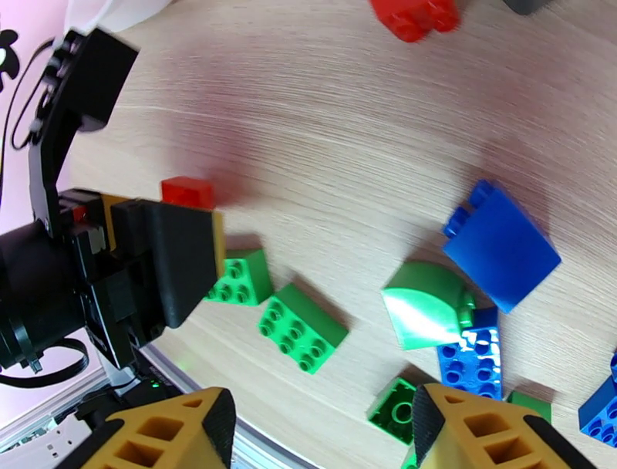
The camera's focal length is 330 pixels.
### Would you need to subtract from the blue lego seen at x=496, y=244's x-coordinate to reach the centre's x?
Yes.

### If this photo were mirrored left-to-right, would the red lego seen at x=409, y=18 then appear to the right of the green lego seen at x=298, y=326?
No.

### If the gripper shifted slightly left, as seen from its camera, would its distance to the blue lego seen at x=496, y=244 become smaller or larger?
Larger.

### If the gripper were directly over the red lego seen at x=409, y=18 but should be over the green lego seen at x=298, y=326, which way should it shift to correct the error, right or left?
Left.

